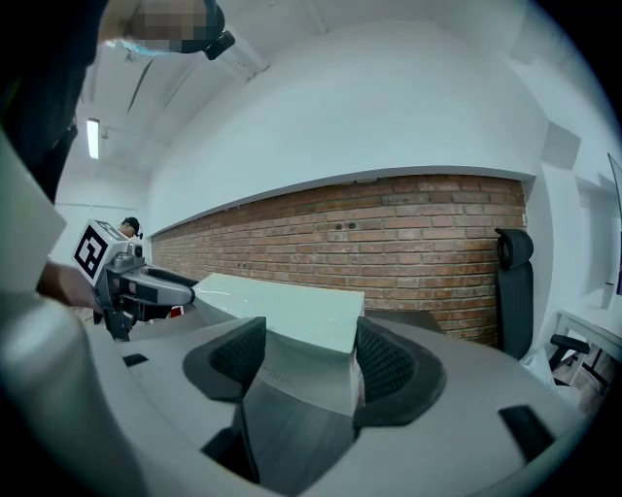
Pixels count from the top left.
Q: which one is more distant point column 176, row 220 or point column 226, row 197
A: Point column 176, row 220.
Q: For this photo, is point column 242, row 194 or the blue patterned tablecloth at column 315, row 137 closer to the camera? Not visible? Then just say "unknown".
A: unknown
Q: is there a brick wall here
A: Yes.
